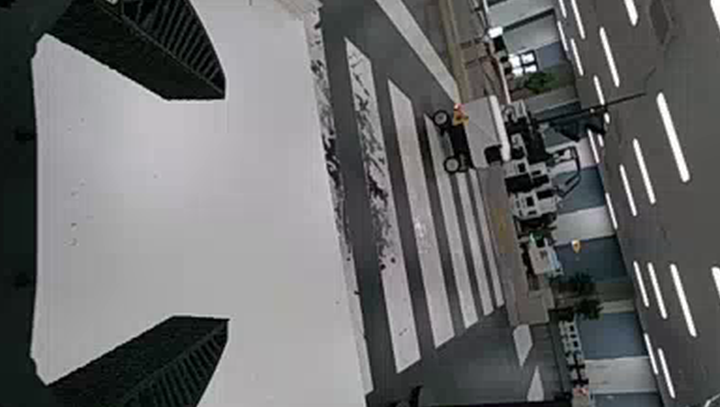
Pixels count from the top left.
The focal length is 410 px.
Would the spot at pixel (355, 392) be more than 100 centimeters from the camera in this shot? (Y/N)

N

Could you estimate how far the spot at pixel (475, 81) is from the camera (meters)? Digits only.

7.521

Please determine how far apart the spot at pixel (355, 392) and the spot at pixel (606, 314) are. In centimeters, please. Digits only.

1522.7

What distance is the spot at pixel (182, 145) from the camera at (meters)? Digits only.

0.422

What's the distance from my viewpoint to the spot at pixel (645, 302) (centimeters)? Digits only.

1058.9

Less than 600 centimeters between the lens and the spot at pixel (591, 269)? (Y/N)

N

